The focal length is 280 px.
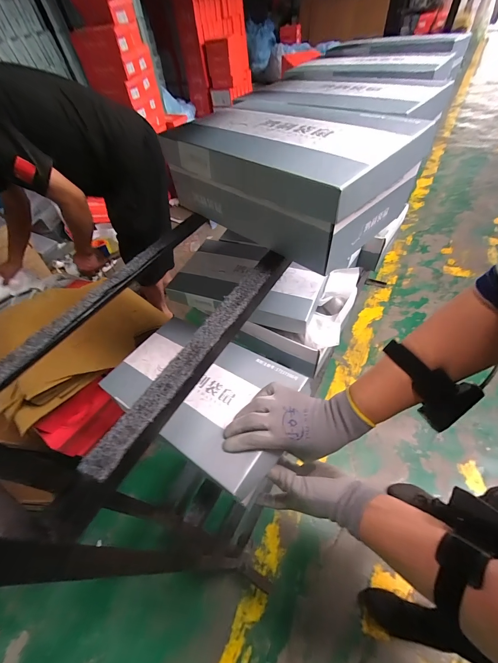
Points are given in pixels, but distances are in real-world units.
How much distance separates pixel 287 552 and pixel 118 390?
36.47 inches

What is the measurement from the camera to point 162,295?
4.981ft

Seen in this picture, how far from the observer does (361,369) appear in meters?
1.405

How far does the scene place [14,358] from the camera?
1.018ft

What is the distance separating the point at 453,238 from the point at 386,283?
0.779m

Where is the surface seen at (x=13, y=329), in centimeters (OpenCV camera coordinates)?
(-83.8, -0.7, 98.1)

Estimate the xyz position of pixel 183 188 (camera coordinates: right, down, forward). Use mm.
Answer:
(-111, -242, 465)

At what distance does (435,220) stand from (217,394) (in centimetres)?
257.5

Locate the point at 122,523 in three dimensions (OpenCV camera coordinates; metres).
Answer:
(-0.285, 0.434, 0.622)

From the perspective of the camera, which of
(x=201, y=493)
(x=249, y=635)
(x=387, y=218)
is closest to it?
(x=387, y=218)

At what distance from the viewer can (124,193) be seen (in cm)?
116.9

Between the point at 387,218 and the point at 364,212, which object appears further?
the point at 387,218

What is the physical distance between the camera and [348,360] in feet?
4.781

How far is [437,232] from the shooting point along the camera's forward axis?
6.937 feet

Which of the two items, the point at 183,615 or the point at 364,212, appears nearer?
the point at 364,212

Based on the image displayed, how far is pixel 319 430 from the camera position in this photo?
35.4cm

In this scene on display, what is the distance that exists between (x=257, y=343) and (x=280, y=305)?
4.55 inches

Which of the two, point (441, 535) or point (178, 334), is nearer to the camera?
point (441, 535)

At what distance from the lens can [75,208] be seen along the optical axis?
1.030m

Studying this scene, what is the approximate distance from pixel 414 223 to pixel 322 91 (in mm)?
2194

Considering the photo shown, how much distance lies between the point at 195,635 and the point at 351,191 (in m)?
1.285

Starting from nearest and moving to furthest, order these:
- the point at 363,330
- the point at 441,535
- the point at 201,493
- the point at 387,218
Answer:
the point at 441,535 → the point at 387,218 → the point at 201,493 → the point at 363,330

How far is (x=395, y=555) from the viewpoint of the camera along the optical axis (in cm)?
29.5
